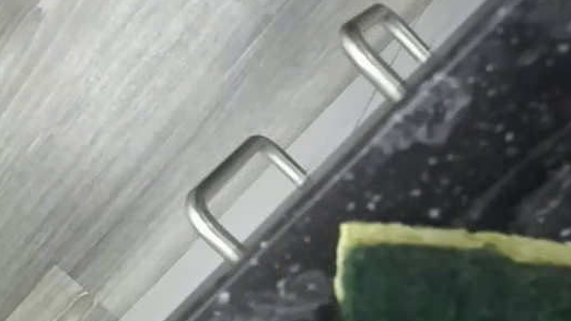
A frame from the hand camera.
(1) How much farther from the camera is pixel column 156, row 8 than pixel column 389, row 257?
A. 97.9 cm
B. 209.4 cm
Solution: A. 97.9 cm
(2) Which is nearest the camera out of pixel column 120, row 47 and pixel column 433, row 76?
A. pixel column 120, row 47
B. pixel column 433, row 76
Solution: B. pixel column 433, row 76
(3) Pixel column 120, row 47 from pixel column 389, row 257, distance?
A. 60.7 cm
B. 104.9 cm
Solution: B. 104.9 cm
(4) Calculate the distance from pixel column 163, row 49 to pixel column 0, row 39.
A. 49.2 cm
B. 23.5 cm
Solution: B. 23.5 cm
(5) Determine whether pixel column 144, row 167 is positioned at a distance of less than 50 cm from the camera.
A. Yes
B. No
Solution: B. No
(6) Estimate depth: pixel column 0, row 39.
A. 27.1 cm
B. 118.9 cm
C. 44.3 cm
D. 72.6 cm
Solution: B. 118.9 cm
